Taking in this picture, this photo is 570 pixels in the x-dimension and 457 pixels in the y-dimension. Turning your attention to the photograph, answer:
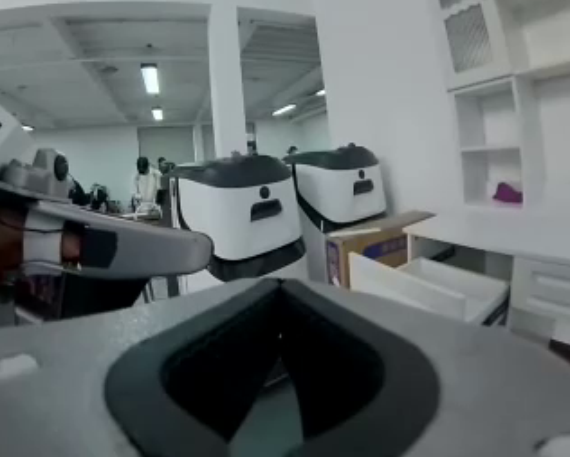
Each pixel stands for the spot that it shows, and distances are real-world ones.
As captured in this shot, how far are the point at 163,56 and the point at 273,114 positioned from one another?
7.493 feet

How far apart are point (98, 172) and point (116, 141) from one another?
676 mm

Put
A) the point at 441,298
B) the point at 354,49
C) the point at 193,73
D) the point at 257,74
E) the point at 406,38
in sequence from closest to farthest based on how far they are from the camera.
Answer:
the point at 441,298
the point at 406,38
the point at 354,49
the point at 193,73
the point at 257,74

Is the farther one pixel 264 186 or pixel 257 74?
pixel 257 74

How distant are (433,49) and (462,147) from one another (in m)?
0.623

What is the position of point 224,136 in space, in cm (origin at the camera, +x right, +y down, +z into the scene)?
(-46.0, -67.2, 193.9)

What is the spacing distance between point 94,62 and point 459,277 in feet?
13.353

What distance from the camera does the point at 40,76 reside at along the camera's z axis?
2.640 meters

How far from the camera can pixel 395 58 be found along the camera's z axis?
1.390 meters

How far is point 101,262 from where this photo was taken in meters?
0.134

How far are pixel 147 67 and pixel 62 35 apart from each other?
3.489 feet

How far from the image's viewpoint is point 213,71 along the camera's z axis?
1827mm

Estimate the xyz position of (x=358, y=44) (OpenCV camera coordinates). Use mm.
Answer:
(550, -1302, 1638)

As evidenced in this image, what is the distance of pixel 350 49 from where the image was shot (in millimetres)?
1727

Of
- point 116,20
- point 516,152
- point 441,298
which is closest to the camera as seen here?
point 441,298

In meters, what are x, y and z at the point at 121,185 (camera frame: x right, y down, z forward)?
(-3.089, -0.673, 4.728)

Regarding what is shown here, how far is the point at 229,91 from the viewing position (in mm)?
1884

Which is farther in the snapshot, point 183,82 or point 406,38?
point 183,82

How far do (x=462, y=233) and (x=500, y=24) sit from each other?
0.756m

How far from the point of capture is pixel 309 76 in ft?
13.502

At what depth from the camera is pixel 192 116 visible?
15.308 ft

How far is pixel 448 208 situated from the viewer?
1379 millimetres

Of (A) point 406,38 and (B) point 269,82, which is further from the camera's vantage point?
(B) point 269,82
